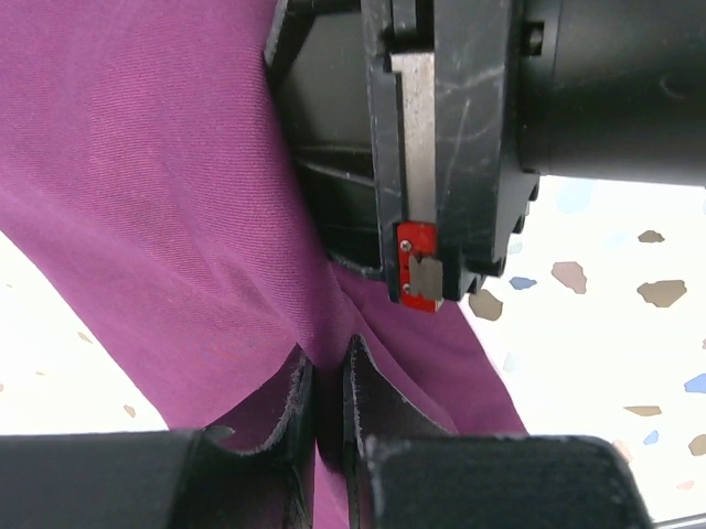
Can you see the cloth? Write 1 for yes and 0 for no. 1
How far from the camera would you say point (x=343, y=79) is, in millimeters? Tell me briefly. The estimated depth of point (x=343, y=79) from the camera is 97 mm.
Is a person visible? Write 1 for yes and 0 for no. 0
